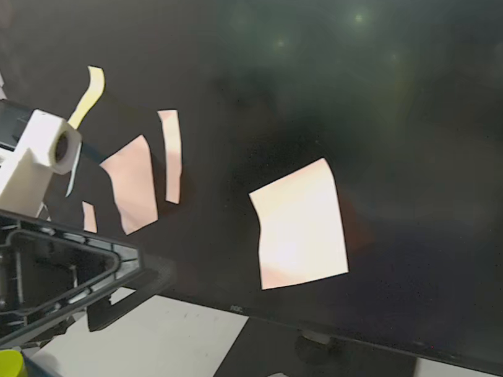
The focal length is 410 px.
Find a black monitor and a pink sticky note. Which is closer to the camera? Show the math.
Black monitor: pixel (487, 30), depth: about 20.6 cm
Pink sticky note: pixel (301, 239), depth: about 31.8 cm
Compare the depths: 20.6 < 31.8
Closer to the camera: black monitor
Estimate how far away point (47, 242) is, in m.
0.25
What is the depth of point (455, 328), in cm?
27.1
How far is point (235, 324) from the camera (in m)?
0.62
